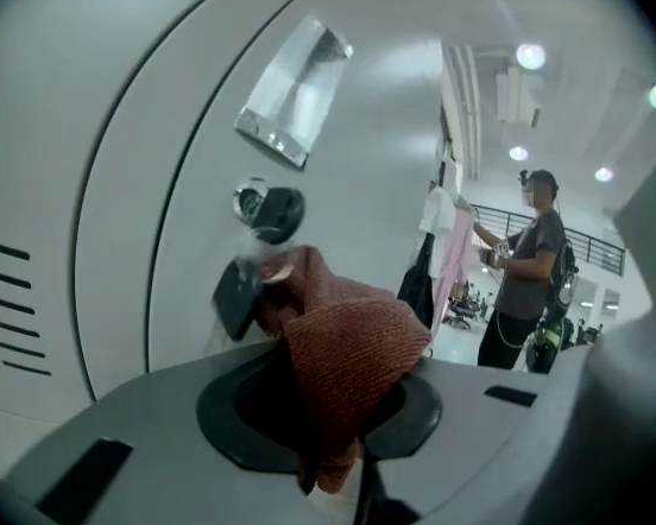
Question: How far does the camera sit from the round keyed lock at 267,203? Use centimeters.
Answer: It's roughly 6.8 cm from the lens.

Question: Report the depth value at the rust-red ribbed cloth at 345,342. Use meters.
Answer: I'd say 0.074 m.

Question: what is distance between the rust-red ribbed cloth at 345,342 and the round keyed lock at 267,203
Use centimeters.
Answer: About 6.7 cm apart.

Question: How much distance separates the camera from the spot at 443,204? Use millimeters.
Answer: About 806 mm from the camera.

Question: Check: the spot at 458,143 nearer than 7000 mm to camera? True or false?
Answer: true

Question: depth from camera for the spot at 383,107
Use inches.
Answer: Approximately 4.8 in.

